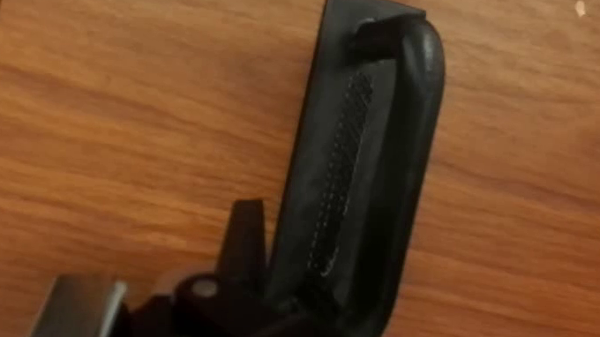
Operator: Find the depth of the spot at pixel (266, 41). Reply in plain English.
Robot: That's 20.6 centimeters.
Operator: What's the camera's distance to the spot at pixel (110, 153)? Reply in plain English.
Robot: I'd say 20.1 centimeters.
Operator: the camera and the spot at pixel (299, 235) more than 11 centimeters apart?
Robot: Yes.
Operator: Depth to the spot at pixel (70, 214), please. Reply in plain English.
Robot: Estimated at 20.0 centimeters.
